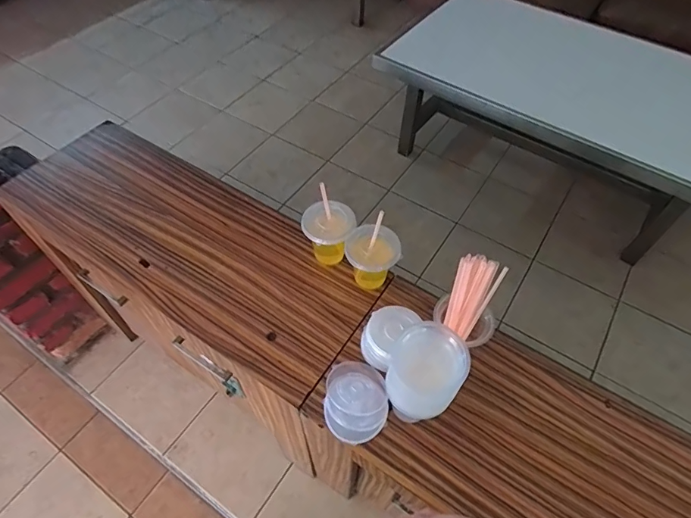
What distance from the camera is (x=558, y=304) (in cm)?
142.7

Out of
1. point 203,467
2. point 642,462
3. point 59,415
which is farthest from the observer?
point 59,415

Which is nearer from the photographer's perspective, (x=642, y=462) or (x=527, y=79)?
(x=642, y=462)

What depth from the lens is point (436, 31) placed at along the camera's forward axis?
1.634 metres

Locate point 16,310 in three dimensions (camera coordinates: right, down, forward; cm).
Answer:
(-80.8, 12.7, 108.3)

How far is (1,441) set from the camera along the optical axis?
1.222m

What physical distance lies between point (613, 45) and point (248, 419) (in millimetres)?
1812

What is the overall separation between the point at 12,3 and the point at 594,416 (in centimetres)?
279.8

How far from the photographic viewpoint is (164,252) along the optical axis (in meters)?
0.832

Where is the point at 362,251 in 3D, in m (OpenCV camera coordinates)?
(0.028, -0.013, 0.730)

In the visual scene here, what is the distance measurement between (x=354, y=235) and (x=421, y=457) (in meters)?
0.353

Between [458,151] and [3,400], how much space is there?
180.5cm

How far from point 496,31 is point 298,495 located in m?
1.709

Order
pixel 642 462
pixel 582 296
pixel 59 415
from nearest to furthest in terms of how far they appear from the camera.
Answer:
pixel 642 462, pixel 59 415, pixel 582 296

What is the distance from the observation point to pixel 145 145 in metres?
0.980

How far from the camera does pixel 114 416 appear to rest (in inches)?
47.95

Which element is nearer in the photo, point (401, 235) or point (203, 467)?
point (203, 467)

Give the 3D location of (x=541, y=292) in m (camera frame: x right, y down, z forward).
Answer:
(0.644, 0.111, 1.451)

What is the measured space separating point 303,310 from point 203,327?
6.79 inches

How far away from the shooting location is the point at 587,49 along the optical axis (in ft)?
5.507

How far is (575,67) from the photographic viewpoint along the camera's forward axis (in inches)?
67.86

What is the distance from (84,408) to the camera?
1.301 meters

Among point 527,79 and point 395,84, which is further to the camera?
point 395,84
